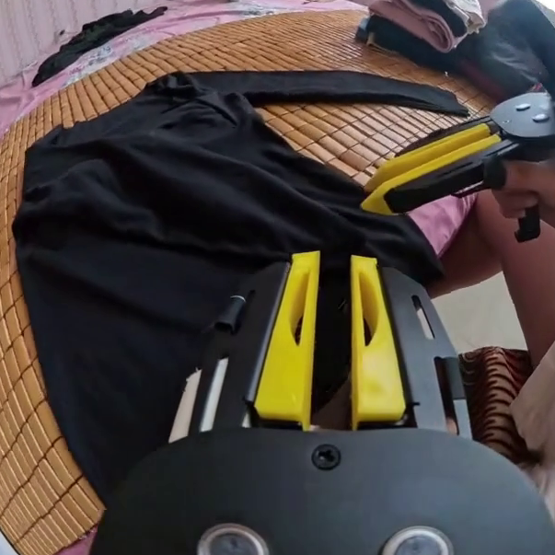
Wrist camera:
camera distance difference point 390,50 vs point 377,114:
12.2cm
camera distance difference point 143,362 vs point 384,481:
16.1cm
distance between point 205,209 and point 384,481:
24.9cm
point 355,238 z distance from camera:
23.1cm
point 113,272 depth from viewpoint:
22.9cm
